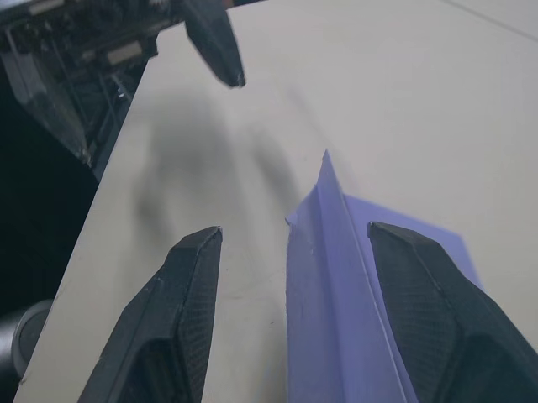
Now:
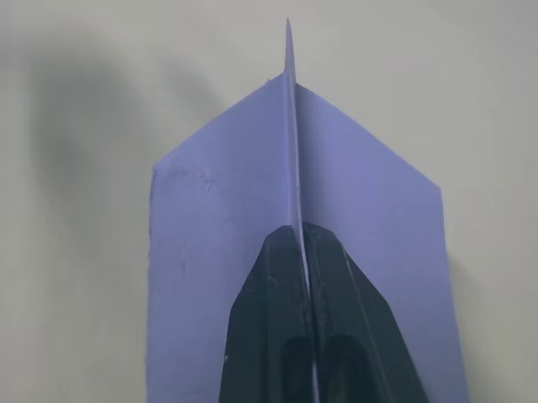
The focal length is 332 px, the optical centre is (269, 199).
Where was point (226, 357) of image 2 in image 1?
on the gripper
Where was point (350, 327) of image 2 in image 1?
out of view
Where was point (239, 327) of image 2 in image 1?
on the gripper
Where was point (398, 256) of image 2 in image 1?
out of view
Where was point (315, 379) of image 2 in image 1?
out of view
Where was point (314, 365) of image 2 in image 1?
out of view
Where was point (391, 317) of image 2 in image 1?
on the gripper
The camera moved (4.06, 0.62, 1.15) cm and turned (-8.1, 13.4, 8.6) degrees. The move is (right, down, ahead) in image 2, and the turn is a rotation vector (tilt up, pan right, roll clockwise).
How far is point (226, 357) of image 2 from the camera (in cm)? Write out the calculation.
Match in image 1: it moves with the camera, so can't triangulate
Depth ~ 5.9 cm
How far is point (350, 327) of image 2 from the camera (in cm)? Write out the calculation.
Match in image 1: out of view, so can't triangulate
Depth ~ 6.1 cm
